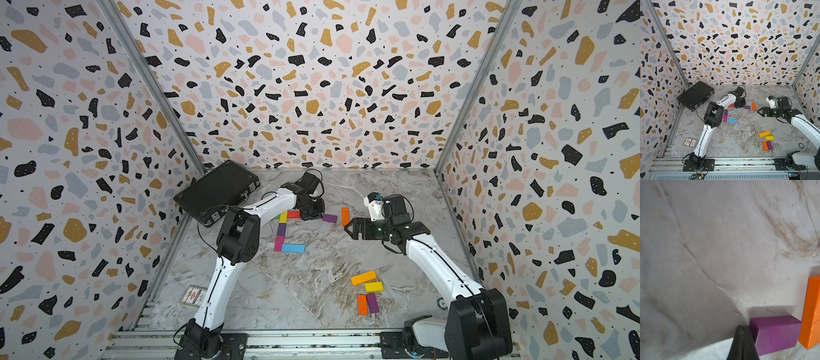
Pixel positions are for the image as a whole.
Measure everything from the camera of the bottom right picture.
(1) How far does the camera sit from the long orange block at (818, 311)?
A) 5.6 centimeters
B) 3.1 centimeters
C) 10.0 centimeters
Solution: C)
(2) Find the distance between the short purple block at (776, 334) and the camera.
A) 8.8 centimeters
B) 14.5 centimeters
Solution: A)
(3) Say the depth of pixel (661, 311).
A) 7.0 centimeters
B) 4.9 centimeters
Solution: A)
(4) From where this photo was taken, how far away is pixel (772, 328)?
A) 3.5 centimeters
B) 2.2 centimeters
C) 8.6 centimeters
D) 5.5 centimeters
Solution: C)
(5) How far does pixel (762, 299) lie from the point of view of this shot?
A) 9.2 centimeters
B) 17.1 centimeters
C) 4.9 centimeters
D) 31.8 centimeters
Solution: A)
